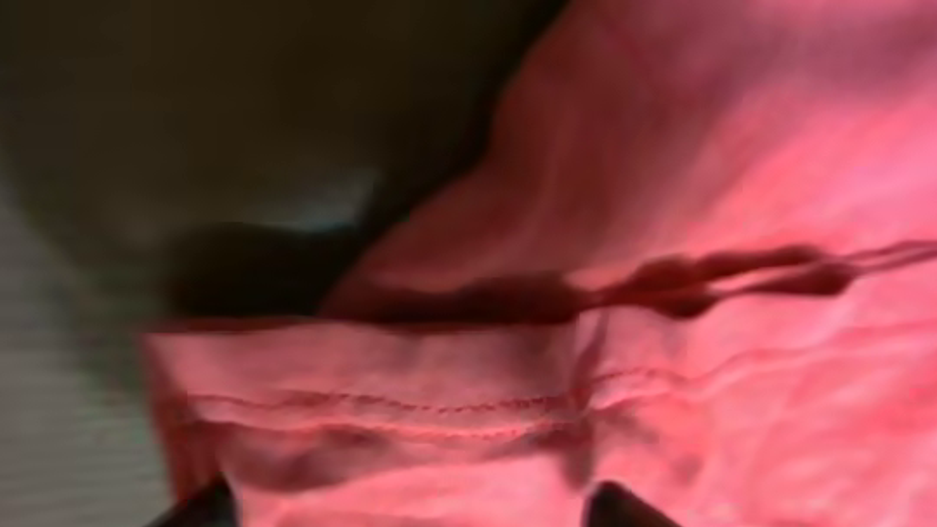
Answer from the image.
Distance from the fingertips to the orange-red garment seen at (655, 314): 5.4 cm.
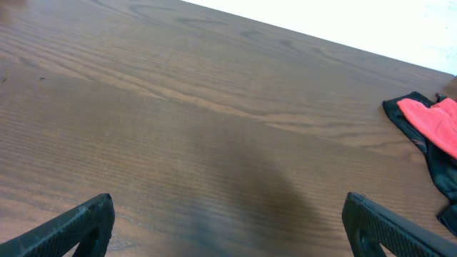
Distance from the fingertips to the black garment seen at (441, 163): 39.4 cm.
